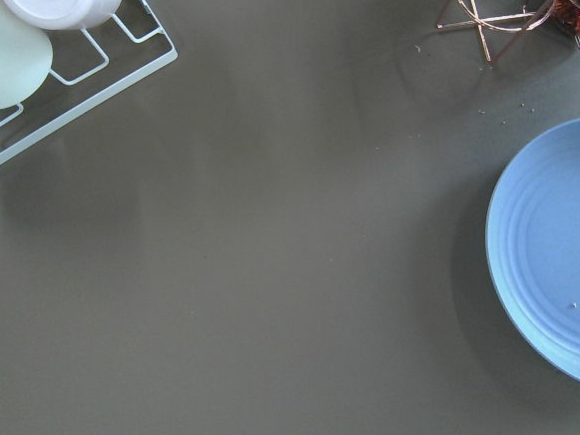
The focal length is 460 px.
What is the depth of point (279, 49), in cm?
43.7
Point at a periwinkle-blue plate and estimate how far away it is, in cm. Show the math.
Pixel: (555, 255)
Opposite edges: (545, 131), (545, 358)
Size in pixels = 358 - 131 = 227 px
True size ≈ 18.4 cm
Depth = focal length · true size / size in pixels = 460 · 18.4 / 227 = 37.3 cm
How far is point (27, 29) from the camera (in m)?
0.32
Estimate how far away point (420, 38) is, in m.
0.44
